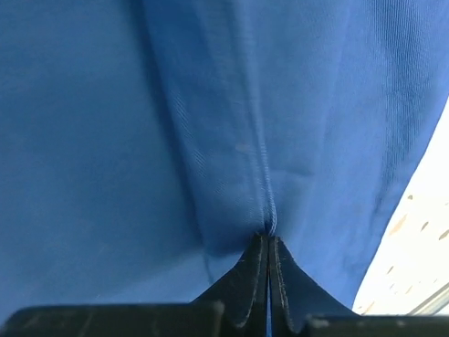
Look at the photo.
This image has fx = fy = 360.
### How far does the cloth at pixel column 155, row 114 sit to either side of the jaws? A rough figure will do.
3 cm to the left

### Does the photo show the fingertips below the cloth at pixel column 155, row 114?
yes

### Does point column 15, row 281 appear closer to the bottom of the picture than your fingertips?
yes

